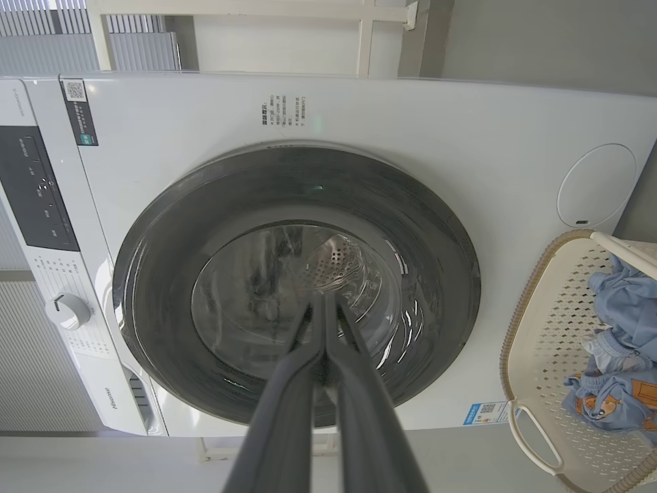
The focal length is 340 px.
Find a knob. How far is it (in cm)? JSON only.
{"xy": [66, 309], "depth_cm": 42.8}
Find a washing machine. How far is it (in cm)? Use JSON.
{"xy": [215, 194], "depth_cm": 34.3}
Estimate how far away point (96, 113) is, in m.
0.330
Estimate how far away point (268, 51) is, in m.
1.125
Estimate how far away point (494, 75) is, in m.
0.721
